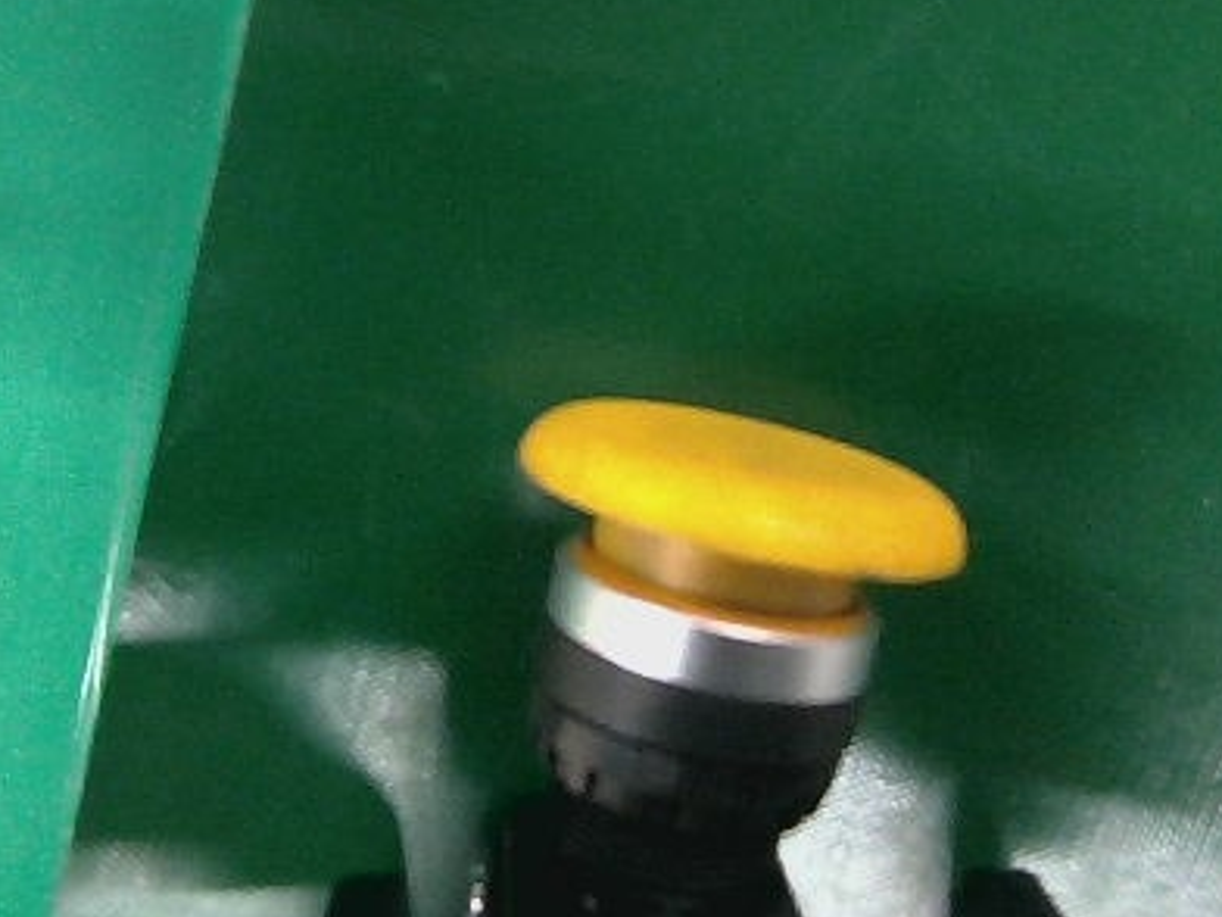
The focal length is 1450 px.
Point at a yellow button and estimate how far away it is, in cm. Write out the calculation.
Location: (765, 494)
Opposite edges: (526, 435), (965, 544)
Span in the image = √((965 − 526)² + (544 − 435)²) = 452 px
Real span ≈ 4.0 cm
Distance = focal length × real span / span in the image = 1450 × 4.0 / 452 = 12.8 cm
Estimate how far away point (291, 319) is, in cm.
13.7
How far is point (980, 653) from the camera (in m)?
0.141
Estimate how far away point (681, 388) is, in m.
0.138
